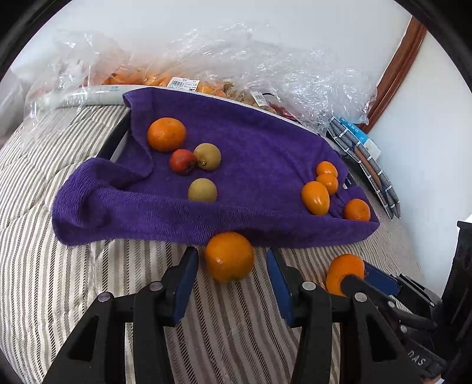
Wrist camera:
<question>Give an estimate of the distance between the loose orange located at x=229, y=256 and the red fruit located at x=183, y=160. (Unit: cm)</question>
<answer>9.4</answer>
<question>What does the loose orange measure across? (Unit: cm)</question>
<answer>3.1</answer>
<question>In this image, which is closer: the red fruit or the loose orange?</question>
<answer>loose orange</answer>
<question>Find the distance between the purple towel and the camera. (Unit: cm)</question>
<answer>26.0</answer>
